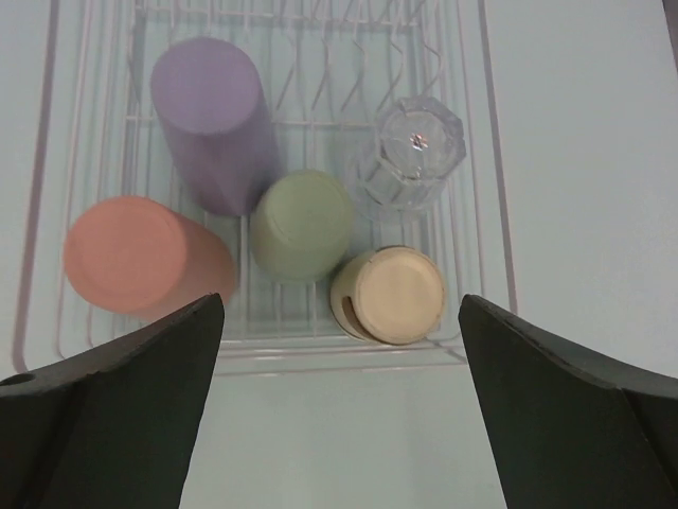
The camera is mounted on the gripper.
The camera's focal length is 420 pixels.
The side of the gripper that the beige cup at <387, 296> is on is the right.
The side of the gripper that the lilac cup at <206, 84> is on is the left.
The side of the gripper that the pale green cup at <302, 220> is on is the left.
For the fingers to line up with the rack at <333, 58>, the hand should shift 9 millimeters to the left.
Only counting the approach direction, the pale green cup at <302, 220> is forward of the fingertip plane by 93 millimeters.
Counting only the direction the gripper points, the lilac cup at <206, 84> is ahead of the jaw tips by 135 millimeters.
